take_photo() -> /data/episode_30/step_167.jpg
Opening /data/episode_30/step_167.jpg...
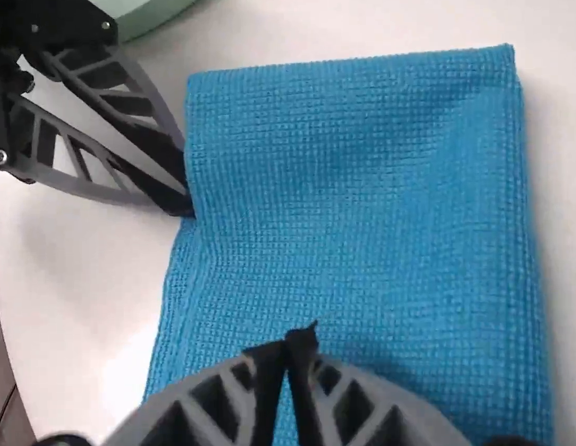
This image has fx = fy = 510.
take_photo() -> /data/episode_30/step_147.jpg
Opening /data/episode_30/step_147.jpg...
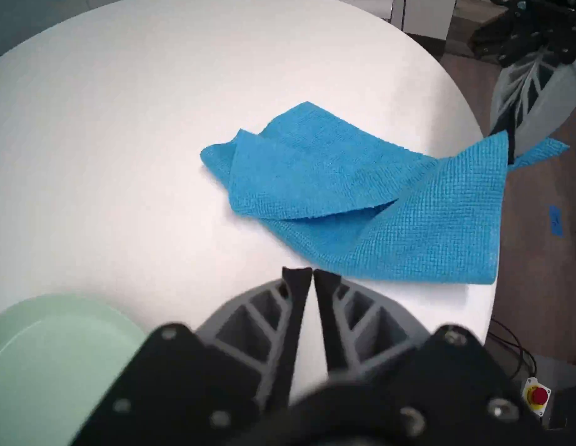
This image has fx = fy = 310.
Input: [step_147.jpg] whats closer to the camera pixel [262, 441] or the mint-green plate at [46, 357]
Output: Pixel [262, 441].
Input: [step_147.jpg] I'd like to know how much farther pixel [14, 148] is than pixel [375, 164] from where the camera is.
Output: 0.065 m.
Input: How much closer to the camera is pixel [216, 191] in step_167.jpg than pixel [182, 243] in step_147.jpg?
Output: 0.058 m.
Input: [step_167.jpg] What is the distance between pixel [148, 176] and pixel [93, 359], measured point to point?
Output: 0.070 m.
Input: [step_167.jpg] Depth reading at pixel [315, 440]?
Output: 0.085 m.
